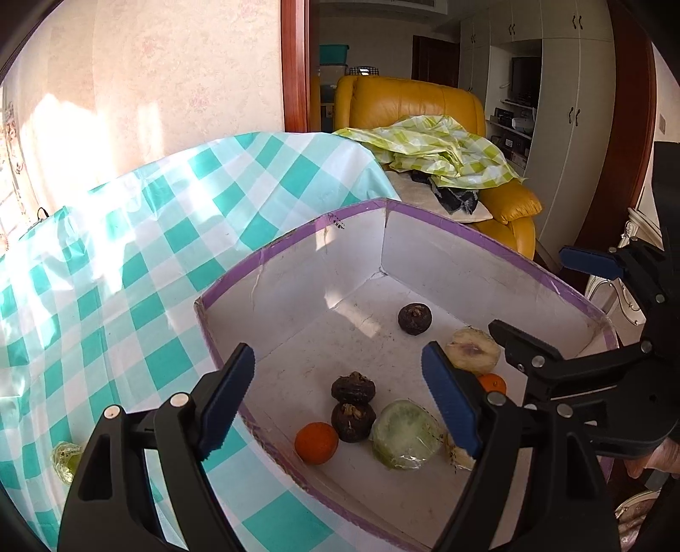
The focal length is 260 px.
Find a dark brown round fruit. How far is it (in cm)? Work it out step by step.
Position in the image: (414, 319)
Endpoints: (415, 303), (415, 335)
Apparent size = 335 − 303 = 32 px
Actual size ≈ 3.6 cm
Depth = focal length × actual size / apparent size = 260 × 3.6 / 32 = 29.2 cm
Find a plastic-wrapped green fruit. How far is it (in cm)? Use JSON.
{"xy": [407, 435], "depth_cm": 17.6}
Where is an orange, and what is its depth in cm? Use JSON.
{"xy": [317, 439], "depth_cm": 17.5}
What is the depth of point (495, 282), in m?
0.248
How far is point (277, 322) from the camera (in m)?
0.256
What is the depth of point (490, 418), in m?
0.062
